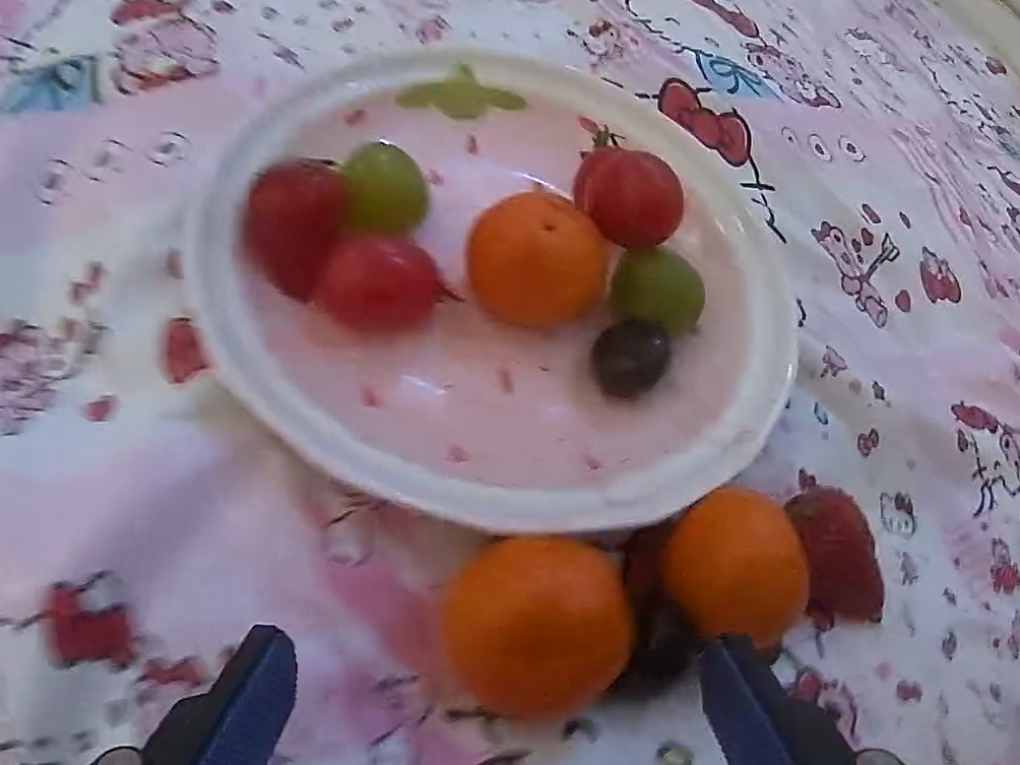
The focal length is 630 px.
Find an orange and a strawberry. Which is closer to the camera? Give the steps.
Orange: pixel (534, 616), depth ≈ 12.8 cm
Strawberry: pixel (845, 579), depth ≈ 15.5 cm
Depths: 12.8 < 15.5
Closer: orange
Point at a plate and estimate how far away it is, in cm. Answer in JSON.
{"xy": [467, 419], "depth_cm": 17.7}
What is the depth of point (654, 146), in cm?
22.0
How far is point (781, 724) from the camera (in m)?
0.080
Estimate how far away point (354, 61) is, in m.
0.193
